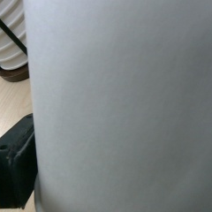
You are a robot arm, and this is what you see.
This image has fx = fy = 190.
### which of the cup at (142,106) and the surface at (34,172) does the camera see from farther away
That's the surface at (34,172).

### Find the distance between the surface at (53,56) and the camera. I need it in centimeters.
5.2 cm or so.

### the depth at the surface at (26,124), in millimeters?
I'd say 81 mm.

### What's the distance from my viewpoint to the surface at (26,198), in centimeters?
I'd say 7.3 cm.

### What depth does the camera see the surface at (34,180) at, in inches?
Somewhere near 3.0 in.

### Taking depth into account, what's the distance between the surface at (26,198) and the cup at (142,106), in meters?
Somewhere around 0.058 m.

